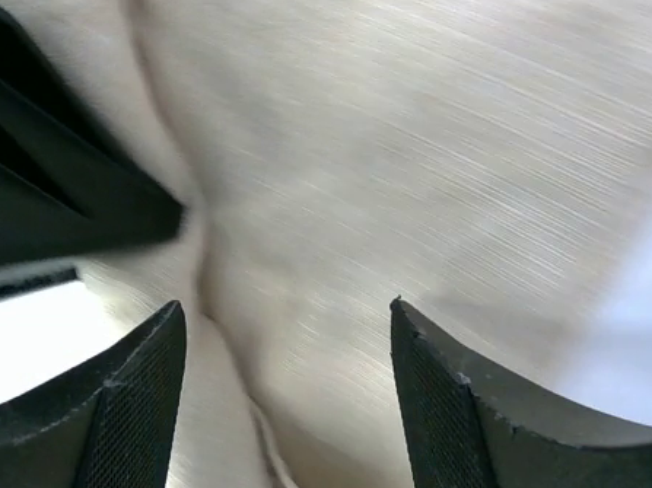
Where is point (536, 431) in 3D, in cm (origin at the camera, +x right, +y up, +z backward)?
(2.5, -2.2, -6.9)

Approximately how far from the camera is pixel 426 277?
0.517 ft

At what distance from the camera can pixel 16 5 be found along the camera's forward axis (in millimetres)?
143

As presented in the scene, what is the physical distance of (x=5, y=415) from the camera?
75 millimetres

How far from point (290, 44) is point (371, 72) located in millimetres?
24

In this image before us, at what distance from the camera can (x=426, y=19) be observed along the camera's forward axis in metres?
0.136

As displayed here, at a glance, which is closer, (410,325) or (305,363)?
(410,325)

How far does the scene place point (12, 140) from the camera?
129mm

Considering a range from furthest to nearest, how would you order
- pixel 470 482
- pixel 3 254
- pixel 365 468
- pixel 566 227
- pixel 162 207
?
pixel 365 468 > pixel 162 207 > pixel 566 227 > pixel 3 254 > pixel 470 482

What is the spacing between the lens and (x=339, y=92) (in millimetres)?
151

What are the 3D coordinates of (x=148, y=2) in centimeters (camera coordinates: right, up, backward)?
(-5.3, 7.3, -16.6)

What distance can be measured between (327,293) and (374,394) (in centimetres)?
3.5

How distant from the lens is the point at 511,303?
0.495ft

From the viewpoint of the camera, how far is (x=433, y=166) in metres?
0.147

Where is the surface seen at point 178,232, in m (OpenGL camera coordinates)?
(-0.045, 0.004, -0.172)

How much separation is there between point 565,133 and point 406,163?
0.038 metres

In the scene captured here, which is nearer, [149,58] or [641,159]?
[641,159]

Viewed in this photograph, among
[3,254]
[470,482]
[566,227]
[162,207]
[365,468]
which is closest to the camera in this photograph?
[470,482]

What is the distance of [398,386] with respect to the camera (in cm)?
14.1

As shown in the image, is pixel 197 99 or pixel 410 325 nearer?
pixel 410 325

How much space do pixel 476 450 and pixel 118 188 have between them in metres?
0.116

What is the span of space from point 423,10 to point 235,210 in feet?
0.263

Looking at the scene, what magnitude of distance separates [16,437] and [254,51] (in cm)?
12.2
